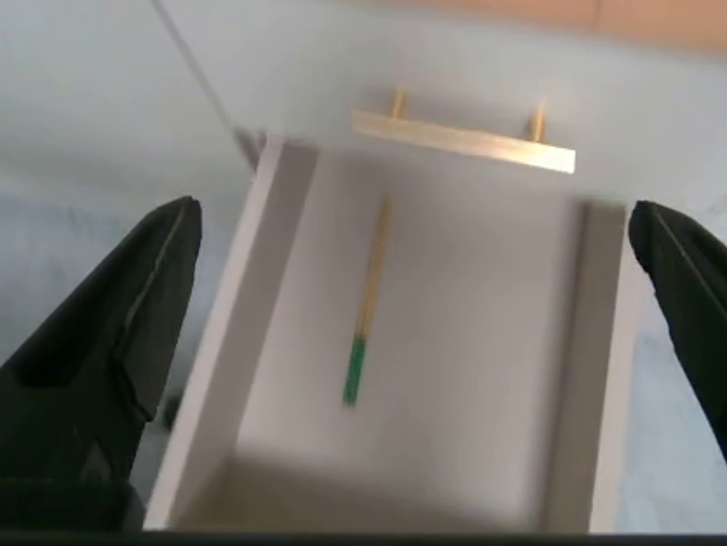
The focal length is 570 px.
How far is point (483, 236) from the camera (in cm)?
61.5
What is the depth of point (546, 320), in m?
0.60
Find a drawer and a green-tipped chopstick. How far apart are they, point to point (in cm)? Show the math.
Drawer: at (475, 443), depth ≈ 57.4 cm
Green-tipped chopstick: at (386, 204), depth ≈ 63.1 cm
Difference across the image ≈ 26.0 cm
Depth difference = 63.1 - 57.4 = 5.7 cm
Straight-line distance = √(difference across the image² + depth difference²) = √(26.0² + 5.7²) = 26.6 cm
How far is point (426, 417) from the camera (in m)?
0.58
